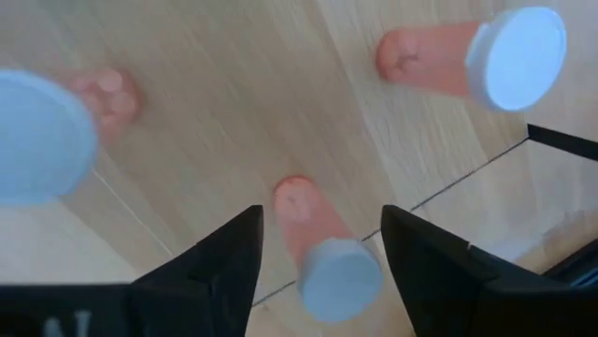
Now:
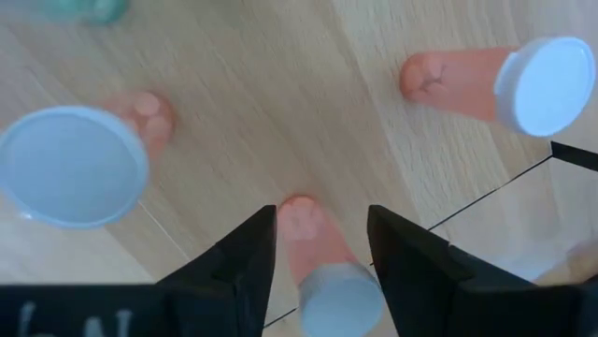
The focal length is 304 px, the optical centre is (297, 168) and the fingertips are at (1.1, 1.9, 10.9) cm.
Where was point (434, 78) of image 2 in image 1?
[410, 54]
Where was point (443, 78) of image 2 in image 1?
[418, 54]
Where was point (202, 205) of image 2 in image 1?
[175, 190]
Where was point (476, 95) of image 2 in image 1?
[449, 70]
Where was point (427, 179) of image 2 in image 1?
[405, 161]
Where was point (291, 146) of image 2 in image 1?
[268, 127]
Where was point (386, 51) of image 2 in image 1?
[361, 24]
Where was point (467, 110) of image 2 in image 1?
[441, 87]
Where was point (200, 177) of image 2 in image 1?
[172, 159]
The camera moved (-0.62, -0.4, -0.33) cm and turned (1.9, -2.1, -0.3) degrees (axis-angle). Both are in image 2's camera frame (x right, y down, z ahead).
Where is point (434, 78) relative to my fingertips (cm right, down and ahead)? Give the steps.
Same point in image 1: (410, 54)
Lens distortion: small
Without the rotation = (410, 54) rotated by (-1.9, 2.1, 0.3) degrees = (422, 64)
Parallax in y = 64 - 78 = -14 px
Pixels from centre = 64 - 168 = -104 px
Depth = (focal length × move down - pixels from centre × move ahead) / parallax = (304 × (-0.4) - (-104) × (-0.33)) / (-14) = (-121.6 - 34.32) / (-14) = -155.92 / (-14) = 11.1 cm
Right of the camera = (x - centre x) × depth / focal length = (434 - 297) × 11.1 / 304 = 5.0 cm
Down from the camera = (y - centre y) × depth / focal length = (78 - 168) × 11.1 / 304 = -3.3 cm
From the fingertips = (right, down, depth) - fingertips = (5.0, -3.3, 11.1) - (1.1, 1.9, 10.9) = (3.9, -5.2, 0.2) cm
Is that point where the fingertips would close? no
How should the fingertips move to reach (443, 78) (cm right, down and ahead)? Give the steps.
Same point in image 1: (418, 54)
Lens distortion: small
Without the rotation = (418, 54) rotated by (-1.9, 2.1, 0.3) degrees = (430, 64)
Parallax in y = 64 - 78 = -14 px
Pixels from centre = 64 - 168 = -104 px
Depth = (focal length × move down - pixels from centre × move ahead) / parallax = (304 × (-0.4) - (-104) × (-0.33)) / (-14) = (-121.6 - 34.32) / (-14) = -155.92 / (-14) = 11.1 cm
Right of the camera = (x - centre x) × depth / focal length = (443 - 297) × 11.1 / 304 = 5.3 cm
Down from the camera = (y - centre y) × depth / focal length = (78 - 168) × 11.1 / 304 = -3.3 cm
From the fingertips = (right, down, depth) - fingertips = (5.3, -3.3, 11.1) - (1.1, 1.9, 10.9) = (4.2, -5.2, 0.2) cm
Is that point where the fingertips would close? no
